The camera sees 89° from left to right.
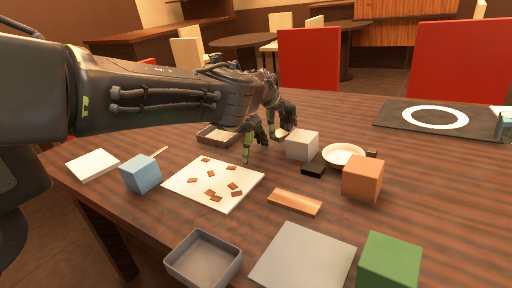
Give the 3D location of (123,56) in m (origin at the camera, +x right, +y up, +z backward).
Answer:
(-1.870, 1.235, -3.707)

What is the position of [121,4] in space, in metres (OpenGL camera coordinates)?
(-2.350, 2.437, -4.588)

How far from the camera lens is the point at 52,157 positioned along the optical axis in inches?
41.38

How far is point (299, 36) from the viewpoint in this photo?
1.848m

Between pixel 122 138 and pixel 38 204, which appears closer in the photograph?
pixel 122 138

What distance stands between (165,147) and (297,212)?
59.8 cm

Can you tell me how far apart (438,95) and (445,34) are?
0.341m

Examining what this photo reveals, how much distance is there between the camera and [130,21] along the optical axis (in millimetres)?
4771

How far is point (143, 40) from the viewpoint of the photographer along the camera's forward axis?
11.716 feet

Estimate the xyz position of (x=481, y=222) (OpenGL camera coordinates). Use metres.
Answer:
(0.469, -0.163, -0.546)

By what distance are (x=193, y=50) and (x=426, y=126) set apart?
235.8 centimetres

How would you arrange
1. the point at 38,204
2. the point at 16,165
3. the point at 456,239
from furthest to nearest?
1. the point at 38,204
2. the point at 456,239
3. the point at 16,165

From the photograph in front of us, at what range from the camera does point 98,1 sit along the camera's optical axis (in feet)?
14.057

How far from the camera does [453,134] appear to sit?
0.825 meters

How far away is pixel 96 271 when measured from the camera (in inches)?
59.03

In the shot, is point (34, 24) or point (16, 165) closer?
point (16, 165)

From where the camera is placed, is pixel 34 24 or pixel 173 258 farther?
pixel 34 24

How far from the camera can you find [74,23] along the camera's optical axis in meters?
4.068

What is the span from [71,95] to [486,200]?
2.598 ft

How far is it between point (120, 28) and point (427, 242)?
17.840 feet

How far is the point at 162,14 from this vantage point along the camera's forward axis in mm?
5314

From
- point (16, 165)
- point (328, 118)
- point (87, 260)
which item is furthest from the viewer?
point (87, 260)

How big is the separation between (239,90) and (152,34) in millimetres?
3812
